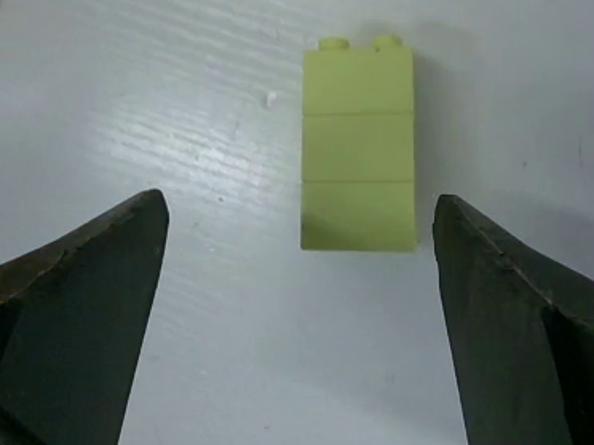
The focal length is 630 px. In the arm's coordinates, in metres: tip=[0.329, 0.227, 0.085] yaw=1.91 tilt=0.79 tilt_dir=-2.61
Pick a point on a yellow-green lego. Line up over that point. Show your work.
Yellow-green lego: pixel (358, 86)
Going straight down, the gripper lands at: (321, 186)
Error right in the picture ~ 0.010 m
Error up in the picture ~ 0.028 m
Picture right, in the arm's axes = (cos(yaw), sin(yaw)) = (cos(1.91), sin(1.91)) = (-0.333, 0.943)
Picture up, in the arm's axes = (-sin(yaw), cos(yaw)) = (-0.943, -0.333)
Move = error right * picture right + error up * picture up = 0.010 * (-0.333, 0.943) + 0.028 * (-0.943, -0.333) = (-0.030, 0.000) m
New position = tip + move = (0.329, 0.227) + (-0.030, 0.000) = (0.299, 0.227) m
Distance to move = sqrt((-0.030)**2 + 0.000**2) = 0.030 m
Lined up to begin with (within 0.02 m)? 0.030 >= 0.02, so no
